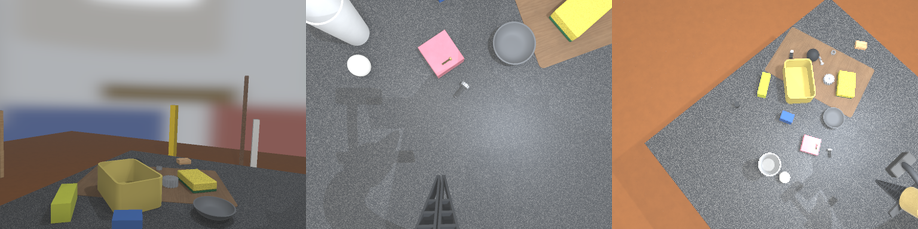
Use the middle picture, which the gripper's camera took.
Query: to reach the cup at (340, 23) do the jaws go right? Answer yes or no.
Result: No.
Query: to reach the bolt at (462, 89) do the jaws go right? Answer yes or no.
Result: Yes.
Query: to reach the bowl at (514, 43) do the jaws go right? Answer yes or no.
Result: Yes.
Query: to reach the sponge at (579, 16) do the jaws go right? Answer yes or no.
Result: Yes.
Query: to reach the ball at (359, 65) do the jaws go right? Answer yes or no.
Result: No.
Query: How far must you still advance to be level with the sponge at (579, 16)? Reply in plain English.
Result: Moving straight along its axis, the tool tip reaches the level of the sponge at (579, 16) after 0.318 m.
